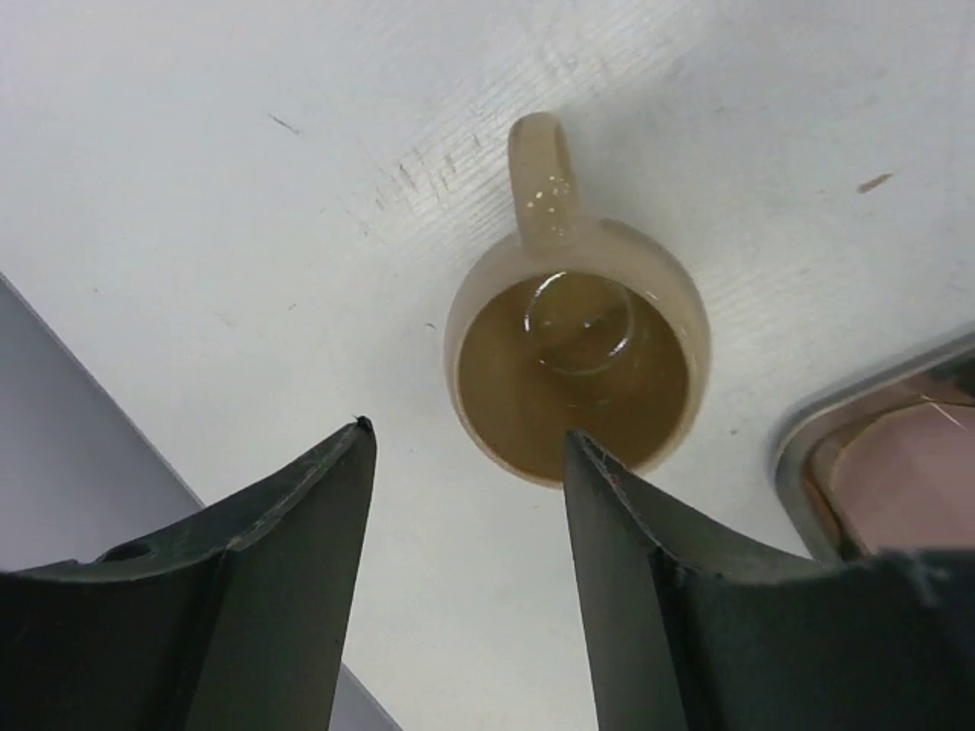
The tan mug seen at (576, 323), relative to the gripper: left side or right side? Right
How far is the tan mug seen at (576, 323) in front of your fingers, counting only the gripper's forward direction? 11.6 cm
